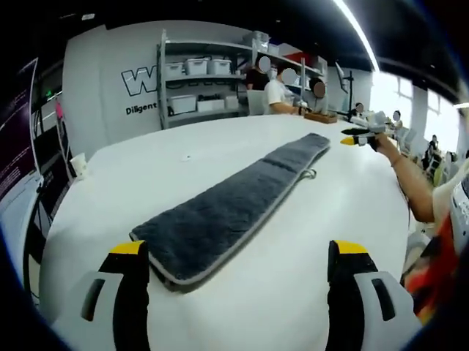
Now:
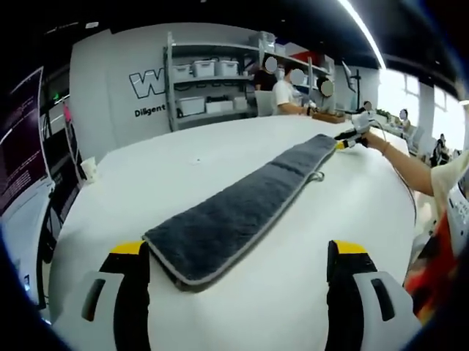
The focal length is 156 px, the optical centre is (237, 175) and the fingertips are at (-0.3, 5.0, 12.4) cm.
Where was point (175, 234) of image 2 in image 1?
[165, 231]
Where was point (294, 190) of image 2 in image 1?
[286, 187]
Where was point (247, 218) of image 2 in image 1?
[239, 214]
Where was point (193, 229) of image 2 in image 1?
[184, 226]
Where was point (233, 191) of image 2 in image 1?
[224, 187]
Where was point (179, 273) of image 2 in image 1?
[168, 272]
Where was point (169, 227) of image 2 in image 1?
[158, 223]
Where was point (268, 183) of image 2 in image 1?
[260, 180]
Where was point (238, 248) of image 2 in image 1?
[229, 245]
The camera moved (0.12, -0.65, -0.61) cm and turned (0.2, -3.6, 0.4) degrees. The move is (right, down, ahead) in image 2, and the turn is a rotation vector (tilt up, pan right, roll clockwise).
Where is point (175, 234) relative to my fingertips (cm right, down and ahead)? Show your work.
Match in image 1: (165, 231)
Lens distortion: too large to triangulate
Depth by eye ≈ 19.4 cm
Right of the camera ≈ -8.6 cm
Down from the camera ≈ 8.2 cm
From the fingertips = (right, down, depth) - fingertips = (-8.6, 8.2, 19.4) - (-0.3, 5.0, 12.4) = (-8.3, 3.2, 7.0) cm
Between the fingers? no
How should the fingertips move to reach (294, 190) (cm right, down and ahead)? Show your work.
Match in image 1: (286, 187)
Lens distortion: small
With the camera's turn undone = (286, 187) rotated by (-0.2, 3.6, -0.4) degrees = (297, 187)
Shift in x = 297 - 294 = 3 px, too small to triangulate
Depth by eye ≈ 29.4 cm
Right of the camera ≈ 11.2 cm
Down from the camera ≈ 3.0 cm
From the fingertips = (right, down, depth) - fingertips = (11.2, 3.0, 29.4) - (-0.3, 5.0, 12.4) = (11.5, -2.0, 17.0) cm
Between the fingers? no
